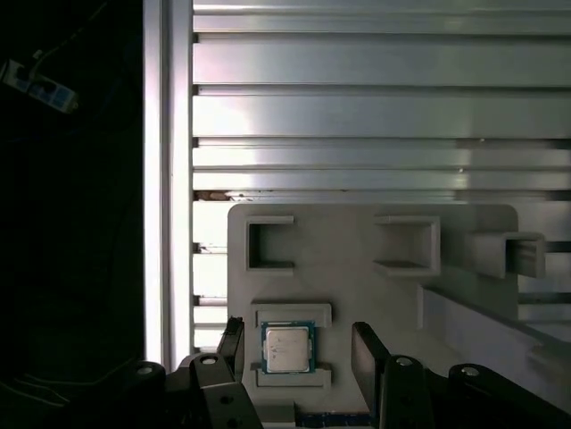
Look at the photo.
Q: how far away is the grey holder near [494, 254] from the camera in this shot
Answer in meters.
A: 0.230 m
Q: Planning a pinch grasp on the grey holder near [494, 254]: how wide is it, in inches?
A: 1.1 in
